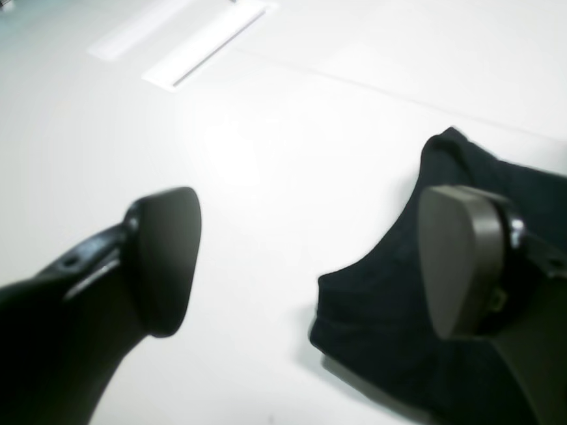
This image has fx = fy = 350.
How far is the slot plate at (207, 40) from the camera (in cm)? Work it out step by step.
Actual span ≈ 21.8 cm
Edge pixels: (155, 84), (256, 0)
Apparent span = √((256 - 155)² + (84 - 0)²) = 131 px
Depth = focal length · actual span / apparent span = 350 · 21.8 / 131 = 58.2 cm
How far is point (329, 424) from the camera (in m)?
0.228
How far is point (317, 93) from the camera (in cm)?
41.1
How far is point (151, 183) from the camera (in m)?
0.411
